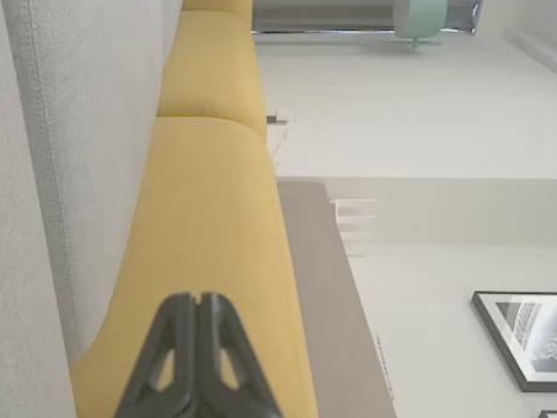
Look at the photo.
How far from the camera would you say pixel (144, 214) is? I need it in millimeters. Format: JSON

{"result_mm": 1226}

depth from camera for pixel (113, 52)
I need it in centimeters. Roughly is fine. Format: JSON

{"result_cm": 80}

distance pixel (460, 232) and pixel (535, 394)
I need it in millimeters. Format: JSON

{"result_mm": 750}

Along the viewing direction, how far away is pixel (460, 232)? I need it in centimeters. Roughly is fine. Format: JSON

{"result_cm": 234}

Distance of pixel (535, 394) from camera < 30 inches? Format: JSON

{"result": false}

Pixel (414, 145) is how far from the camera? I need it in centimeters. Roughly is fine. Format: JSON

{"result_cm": 245}

